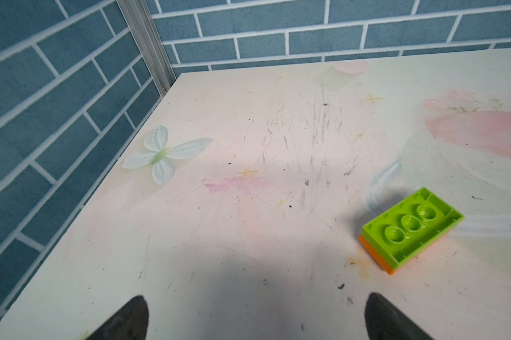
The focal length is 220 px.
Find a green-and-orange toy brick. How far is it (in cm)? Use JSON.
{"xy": [398, 234], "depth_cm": 16.4}
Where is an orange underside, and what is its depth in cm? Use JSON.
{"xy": [369, 248], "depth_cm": 17.0}
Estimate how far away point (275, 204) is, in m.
0.22
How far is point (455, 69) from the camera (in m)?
0.32
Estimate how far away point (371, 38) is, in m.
0.37
